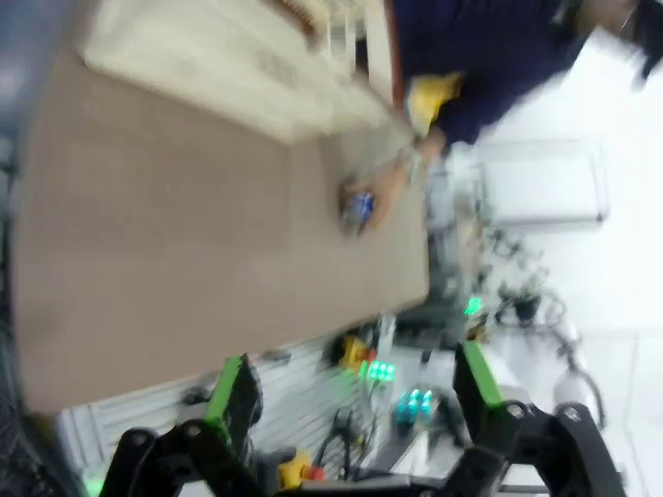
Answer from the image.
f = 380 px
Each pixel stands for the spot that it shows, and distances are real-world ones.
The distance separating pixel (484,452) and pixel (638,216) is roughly 476cm.
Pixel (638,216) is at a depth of 328cm.
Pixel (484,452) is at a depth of 8cm.
